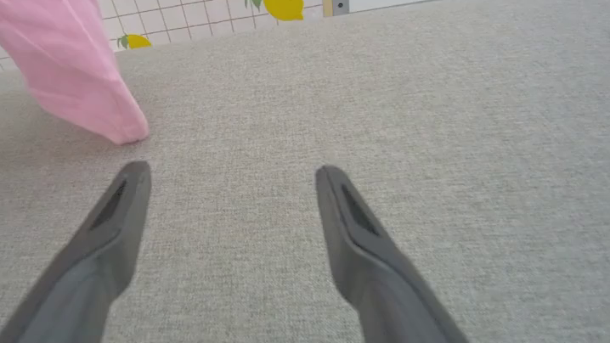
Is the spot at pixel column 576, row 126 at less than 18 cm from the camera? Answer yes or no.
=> no
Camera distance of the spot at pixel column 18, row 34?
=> about 18.0 cm
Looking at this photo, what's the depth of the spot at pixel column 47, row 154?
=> about 25.4 cm
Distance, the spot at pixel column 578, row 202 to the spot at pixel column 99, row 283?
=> about 19.7 cm
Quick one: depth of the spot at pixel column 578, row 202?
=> about 20.0 cm
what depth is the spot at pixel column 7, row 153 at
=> about 25.8 cm
